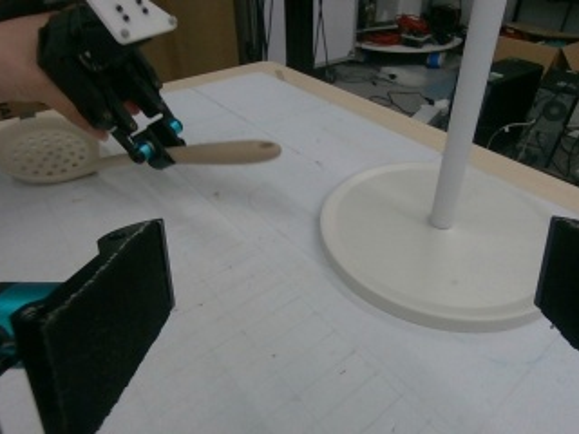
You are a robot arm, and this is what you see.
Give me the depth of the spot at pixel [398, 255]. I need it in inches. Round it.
12 in
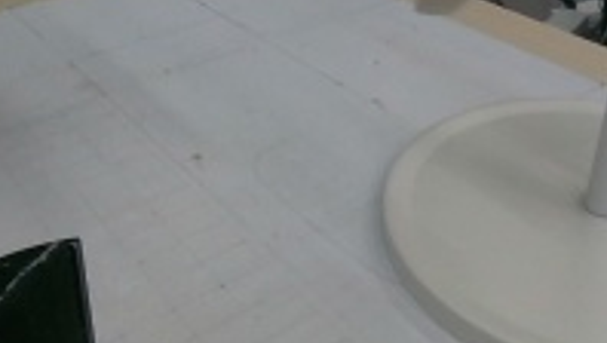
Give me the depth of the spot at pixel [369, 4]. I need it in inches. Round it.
22 in
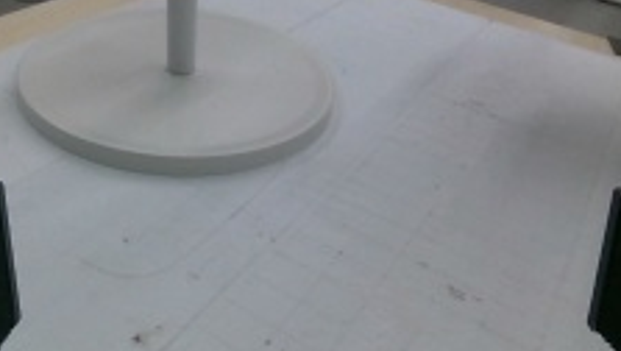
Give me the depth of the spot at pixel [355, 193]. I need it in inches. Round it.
13 in
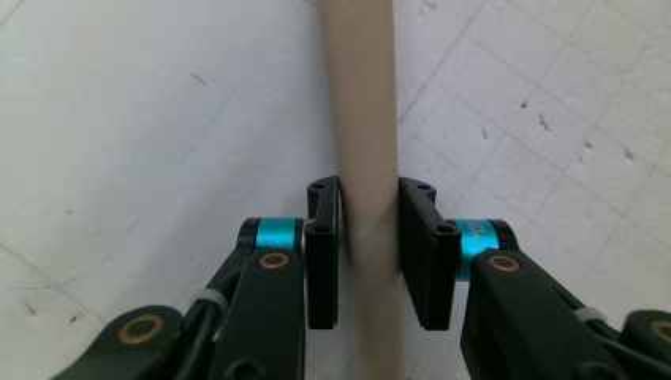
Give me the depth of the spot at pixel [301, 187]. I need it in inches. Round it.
4 in
